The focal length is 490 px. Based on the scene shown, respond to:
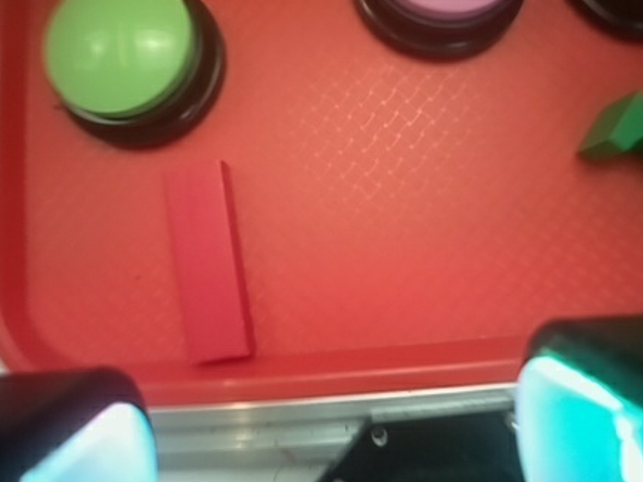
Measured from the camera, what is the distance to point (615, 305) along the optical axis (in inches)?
9.42

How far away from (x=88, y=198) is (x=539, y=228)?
237mm

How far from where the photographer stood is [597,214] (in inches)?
9.57

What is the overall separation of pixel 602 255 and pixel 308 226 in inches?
5.94

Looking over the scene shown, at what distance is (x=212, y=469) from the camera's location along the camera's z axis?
25.2 centimetres

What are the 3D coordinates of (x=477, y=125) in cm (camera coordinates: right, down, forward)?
(8.1, -6.0, 25.0)

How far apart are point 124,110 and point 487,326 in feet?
0.68

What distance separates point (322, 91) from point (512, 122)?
0.332ft

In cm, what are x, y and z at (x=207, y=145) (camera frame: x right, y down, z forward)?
(-6.0, -5.1, 25.9)

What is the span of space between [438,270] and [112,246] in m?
0.17

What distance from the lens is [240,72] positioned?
0.26m

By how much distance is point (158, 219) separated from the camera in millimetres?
259

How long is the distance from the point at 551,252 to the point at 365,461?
0.454ft

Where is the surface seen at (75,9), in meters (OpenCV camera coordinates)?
(-0.121, -0.113, 0.233)

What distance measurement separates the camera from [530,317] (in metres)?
0.24

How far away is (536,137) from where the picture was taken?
248 millimetres

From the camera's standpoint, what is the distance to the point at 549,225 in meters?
0.24

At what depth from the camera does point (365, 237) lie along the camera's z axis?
0.824 feet
